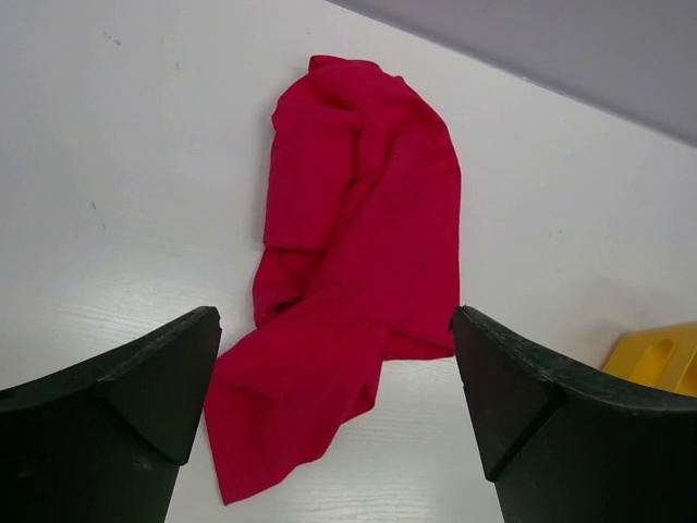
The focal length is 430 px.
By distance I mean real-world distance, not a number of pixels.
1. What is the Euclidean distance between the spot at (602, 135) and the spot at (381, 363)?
45.0 cm.
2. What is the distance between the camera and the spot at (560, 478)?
7.5 cm.
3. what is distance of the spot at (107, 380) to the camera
8.3 cm.
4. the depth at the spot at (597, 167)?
56.1 cm.
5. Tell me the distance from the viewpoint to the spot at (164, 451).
10.7 cm.
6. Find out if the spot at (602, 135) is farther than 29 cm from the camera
Yes.
